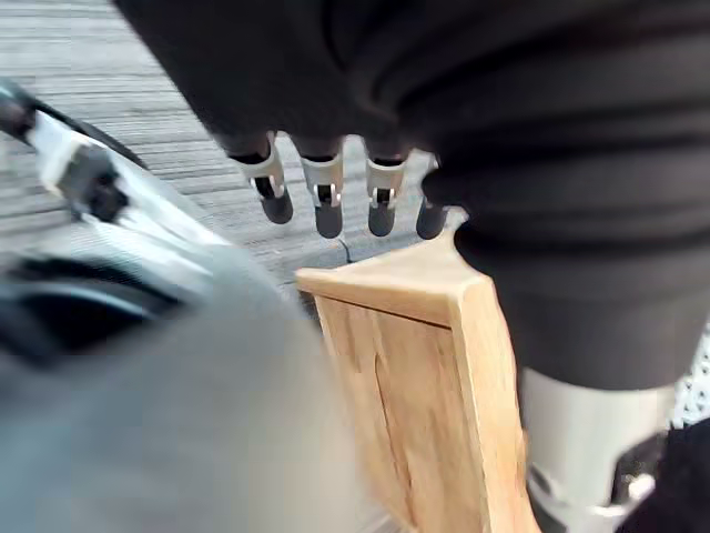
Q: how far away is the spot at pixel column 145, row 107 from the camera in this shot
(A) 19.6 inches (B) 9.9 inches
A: A
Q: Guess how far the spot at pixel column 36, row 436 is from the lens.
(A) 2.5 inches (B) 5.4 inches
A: B
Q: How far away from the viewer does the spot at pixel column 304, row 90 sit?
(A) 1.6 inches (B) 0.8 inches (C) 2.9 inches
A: C
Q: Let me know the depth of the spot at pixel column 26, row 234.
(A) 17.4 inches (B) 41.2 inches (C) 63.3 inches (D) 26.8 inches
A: A
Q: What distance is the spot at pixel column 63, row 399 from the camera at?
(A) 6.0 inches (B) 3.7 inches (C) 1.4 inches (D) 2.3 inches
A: A
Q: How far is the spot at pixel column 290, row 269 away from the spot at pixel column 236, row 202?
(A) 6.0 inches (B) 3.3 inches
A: A
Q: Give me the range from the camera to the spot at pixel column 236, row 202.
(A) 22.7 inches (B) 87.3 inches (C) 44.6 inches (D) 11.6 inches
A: A
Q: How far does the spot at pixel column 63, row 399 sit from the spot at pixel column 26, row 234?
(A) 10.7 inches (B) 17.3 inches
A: B
